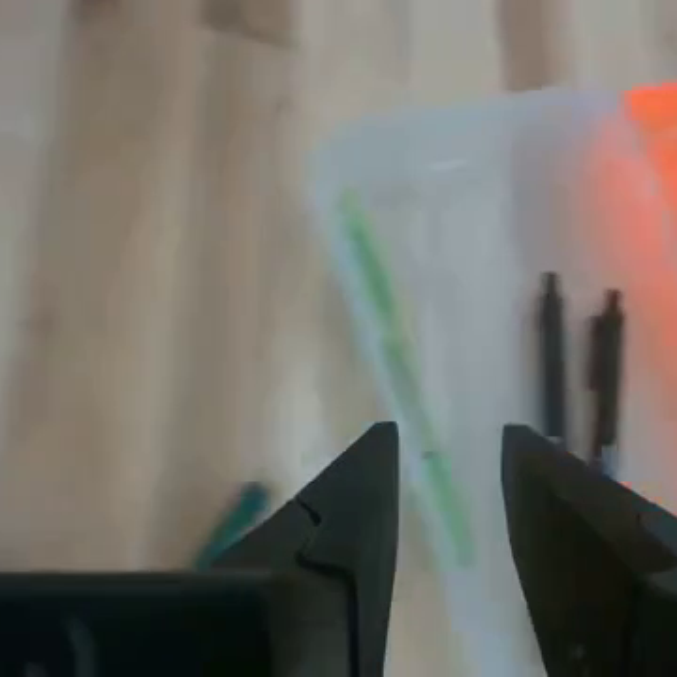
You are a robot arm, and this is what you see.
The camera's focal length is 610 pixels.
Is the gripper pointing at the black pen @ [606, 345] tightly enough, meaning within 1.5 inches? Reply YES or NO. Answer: NO
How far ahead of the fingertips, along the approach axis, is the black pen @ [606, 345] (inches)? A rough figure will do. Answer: 5
